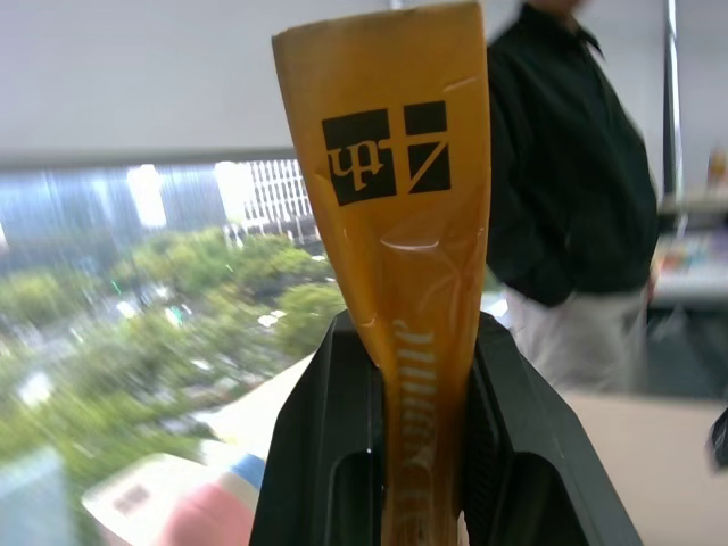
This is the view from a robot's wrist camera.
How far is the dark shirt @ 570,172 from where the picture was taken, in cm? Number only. 90.6
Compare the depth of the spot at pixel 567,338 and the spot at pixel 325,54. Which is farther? spot at pixel 567,338
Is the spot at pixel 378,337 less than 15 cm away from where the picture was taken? yes
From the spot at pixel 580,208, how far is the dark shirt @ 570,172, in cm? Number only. 7.7
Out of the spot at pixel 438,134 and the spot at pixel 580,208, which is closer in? spot at pixel 438,134
